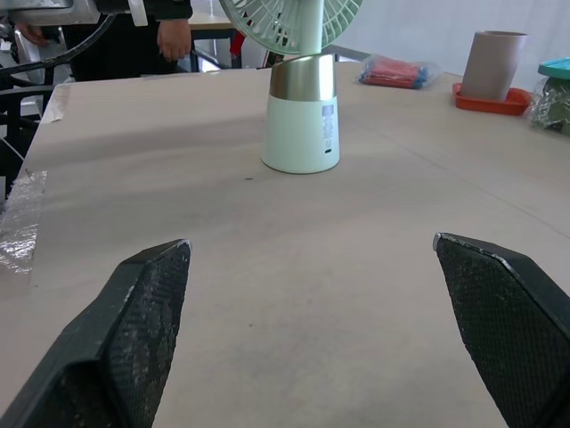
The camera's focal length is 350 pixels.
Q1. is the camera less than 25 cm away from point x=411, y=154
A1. No.

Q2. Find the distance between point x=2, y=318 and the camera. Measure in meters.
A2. It's about 0.183 m away.

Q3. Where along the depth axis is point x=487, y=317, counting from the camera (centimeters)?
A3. Looks like 7.7 cm.

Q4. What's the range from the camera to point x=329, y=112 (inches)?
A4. About 12.6 in from the camera.

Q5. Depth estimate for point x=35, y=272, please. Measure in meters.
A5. Estimated at 0.213 m.

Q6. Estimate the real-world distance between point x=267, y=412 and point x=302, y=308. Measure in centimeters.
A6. Approximately 6.1 cm.

